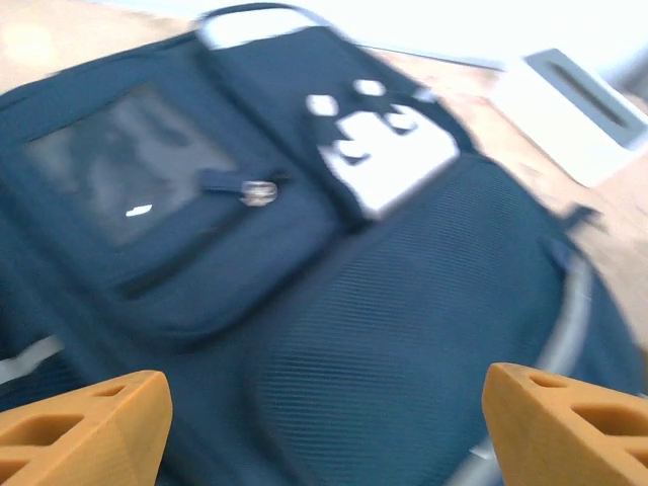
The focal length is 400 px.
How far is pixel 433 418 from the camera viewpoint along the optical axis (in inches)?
6.86

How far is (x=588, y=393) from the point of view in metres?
0.07

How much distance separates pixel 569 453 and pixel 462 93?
0.52 meters

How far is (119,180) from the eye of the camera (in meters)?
0.21

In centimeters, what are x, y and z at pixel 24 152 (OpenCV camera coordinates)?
(-15.4, -4.6, 20.3)

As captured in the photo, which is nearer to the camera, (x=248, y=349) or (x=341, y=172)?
(x=248, y=349)

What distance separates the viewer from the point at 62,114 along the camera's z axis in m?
0.22

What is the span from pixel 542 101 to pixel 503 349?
0.39 metres

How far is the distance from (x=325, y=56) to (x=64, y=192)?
0.666 feet

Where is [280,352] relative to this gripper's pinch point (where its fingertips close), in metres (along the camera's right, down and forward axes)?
(-0.017, 0.013, 0.073)

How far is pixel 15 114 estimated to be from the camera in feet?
0.70

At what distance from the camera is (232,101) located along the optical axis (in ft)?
0.84

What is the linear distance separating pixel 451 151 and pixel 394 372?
0.17 m

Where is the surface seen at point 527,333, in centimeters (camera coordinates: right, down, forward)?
(11.4, 5.1, 21.6)

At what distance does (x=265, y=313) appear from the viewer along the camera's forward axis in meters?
0.19

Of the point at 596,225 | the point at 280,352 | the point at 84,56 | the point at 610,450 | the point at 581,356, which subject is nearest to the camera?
the point at 610,450

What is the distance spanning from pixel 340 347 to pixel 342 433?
3.4 centimetres

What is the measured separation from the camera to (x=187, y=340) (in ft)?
0.57

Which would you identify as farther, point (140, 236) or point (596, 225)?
point (596, 225)

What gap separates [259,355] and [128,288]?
0.07 meters

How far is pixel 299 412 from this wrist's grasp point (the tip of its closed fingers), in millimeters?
76

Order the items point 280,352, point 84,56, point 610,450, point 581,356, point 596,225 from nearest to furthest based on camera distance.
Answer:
point 610,450
point 280,352
point 581,356
point 84,56
point 596,225

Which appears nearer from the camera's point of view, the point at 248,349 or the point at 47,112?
the point at 248,349

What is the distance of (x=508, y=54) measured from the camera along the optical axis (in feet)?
2.09

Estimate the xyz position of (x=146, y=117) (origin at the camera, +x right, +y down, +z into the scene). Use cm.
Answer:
(-10.3, -7.3, 23.2)

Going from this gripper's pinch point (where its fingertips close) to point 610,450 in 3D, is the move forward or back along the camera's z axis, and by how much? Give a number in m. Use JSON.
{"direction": "back", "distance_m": 0.036}

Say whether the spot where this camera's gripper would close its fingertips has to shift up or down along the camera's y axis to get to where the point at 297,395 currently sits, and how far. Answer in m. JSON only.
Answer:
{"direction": "down", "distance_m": 0.029}
